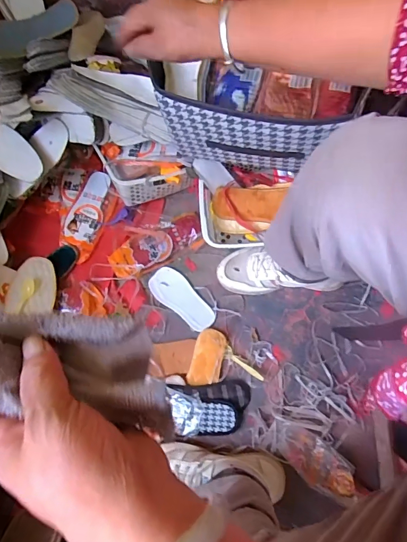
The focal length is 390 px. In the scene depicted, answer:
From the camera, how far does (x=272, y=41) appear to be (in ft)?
1.12

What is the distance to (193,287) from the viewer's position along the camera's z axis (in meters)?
0.77

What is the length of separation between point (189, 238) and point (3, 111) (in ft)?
1.36

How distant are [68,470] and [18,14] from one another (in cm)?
101.5

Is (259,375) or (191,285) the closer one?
(259,375)

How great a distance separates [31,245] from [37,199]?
0.12 metres

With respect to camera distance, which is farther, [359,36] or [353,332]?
[353,332]

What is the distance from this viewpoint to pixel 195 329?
0.74 m

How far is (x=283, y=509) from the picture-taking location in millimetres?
647

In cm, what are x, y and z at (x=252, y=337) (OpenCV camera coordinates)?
(9.2, 12.5, 72.4)

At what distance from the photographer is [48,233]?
82.6 cm

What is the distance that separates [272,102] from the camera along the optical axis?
564mm

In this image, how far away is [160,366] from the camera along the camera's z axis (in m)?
0.72

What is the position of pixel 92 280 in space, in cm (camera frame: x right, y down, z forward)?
(-22.2, 1.7, 78.2)

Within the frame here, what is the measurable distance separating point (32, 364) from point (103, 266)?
1.883ft

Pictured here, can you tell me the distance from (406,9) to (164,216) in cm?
57.9

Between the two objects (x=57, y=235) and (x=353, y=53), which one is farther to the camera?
(x=57, y=235)

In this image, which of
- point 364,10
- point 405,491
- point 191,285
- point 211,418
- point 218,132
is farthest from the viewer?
point 191,285

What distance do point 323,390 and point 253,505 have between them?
0.28 m

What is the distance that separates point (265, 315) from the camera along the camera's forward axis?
0.75 m

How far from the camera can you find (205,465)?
608 millimetres

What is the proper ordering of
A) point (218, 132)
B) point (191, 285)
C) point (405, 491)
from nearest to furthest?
point (405, 491), point (218, 132), point (191, 285)

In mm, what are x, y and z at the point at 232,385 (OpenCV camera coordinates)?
(52, 203, 697)
